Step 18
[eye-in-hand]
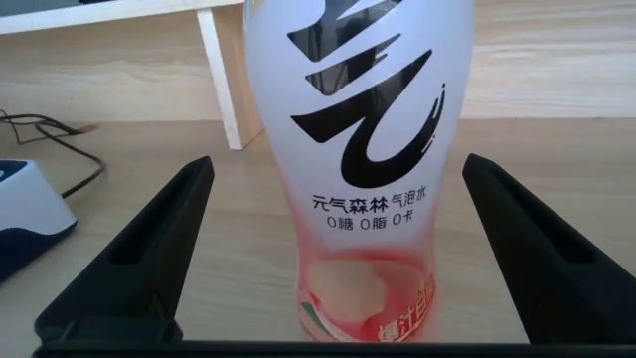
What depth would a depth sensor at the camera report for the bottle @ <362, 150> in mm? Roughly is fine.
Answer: 88 mm
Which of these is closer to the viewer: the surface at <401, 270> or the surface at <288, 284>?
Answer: The surface at <401, 270>
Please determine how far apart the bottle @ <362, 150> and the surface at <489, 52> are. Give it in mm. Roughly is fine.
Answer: 347 mm
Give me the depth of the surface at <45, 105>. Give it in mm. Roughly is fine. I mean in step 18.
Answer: 619 mm
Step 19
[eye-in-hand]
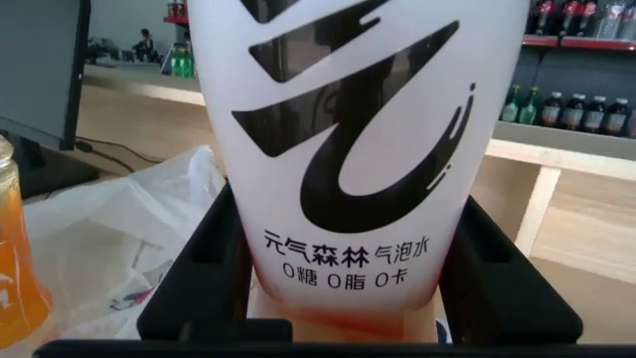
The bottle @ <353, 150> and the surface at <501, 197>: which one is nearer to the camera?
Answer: The bottle @ <353, 150>
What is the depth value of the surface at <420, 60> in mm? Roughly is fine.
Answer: 52 mm
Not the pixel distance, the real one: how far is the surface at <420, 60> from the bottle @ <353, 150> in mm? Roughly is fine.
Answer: 18 mm
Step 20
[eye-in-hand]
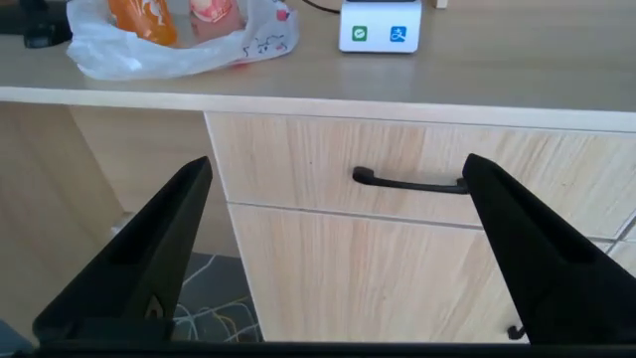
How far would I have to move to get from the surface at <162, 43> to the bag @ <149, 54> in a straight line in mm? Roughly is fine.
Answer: 124 mm
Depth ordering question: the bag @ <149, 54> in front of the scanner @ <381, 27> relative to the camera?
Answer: Yes
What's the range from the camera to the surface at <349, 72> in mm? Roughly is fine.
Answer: 363 mm
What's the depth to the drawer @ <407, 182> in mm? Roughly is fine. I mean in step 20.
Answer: 363 mm
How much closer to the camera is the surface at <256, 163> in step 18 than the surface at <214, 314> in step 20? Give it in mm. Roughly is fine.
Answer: 753 mm
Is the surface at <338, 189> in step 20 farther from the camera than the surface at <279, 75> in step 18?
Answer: Yes
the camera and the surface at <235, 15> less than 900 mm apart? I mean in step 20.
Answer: Yes
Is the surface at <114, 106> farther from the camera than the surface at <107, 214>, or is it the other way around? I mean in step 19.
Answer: The surface at <114, 106>
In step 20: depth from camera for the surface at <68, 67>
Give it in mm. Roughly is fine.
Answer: 414 mm
